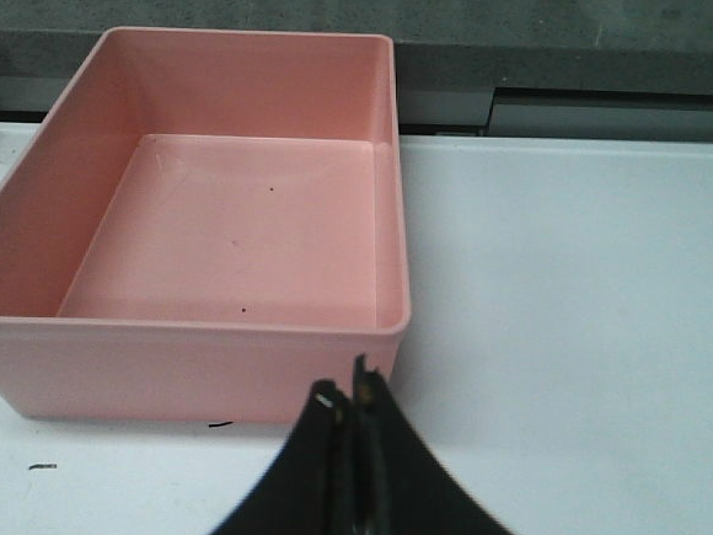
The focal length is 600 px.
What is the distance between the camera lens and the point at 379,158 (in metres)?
0.508

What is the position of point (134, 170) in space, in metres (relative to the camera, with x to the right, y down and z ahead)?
(-0.196, -0.086, 0.529)

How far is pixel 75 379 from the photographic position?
1.069 ft

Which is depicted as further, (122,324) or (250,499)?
(122,324)

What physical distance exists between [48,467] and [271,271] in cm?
19.1

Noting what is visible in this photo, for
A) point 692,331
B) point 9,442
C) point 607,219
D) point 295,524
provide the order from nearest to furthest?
point 295,524
point 9,442
point 692,331
point 607,219

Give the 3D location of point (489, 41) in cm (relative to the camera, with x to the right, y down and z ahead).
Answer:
(11.5, -19.6, 52.7)

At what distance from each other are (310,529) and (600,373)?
1.234ft

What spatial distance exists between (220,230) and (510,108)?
0.300 m

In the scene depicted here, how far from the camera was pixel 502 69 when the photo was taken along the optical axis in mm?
539

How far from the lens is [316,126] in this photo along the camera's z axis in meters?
0.562

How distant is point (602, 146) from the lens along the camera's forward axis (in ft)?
1.917

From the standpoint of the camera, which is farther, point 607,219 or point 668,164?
point 668,164

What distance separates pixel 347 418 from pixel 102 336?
0.756 ft

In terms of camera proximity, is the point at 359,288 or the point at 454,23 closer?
the point at 359,288

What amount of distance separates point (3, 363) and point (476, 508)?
0.313 metres

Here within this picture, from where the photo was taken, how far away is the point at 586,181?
54.6 centimetres

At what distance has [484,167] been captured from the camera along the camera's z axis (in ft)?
1.820

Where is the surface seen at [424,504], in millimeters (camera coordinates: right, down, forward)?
(8, 28, 73)

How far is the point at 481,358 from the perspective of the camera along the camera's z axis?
408mm

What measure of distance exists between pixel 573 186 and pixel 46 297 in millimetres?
431

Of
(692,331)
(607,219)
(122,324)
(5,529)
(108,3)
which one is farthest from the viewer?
(108,3)

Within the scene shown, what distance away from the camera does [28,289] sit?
377 millimetres
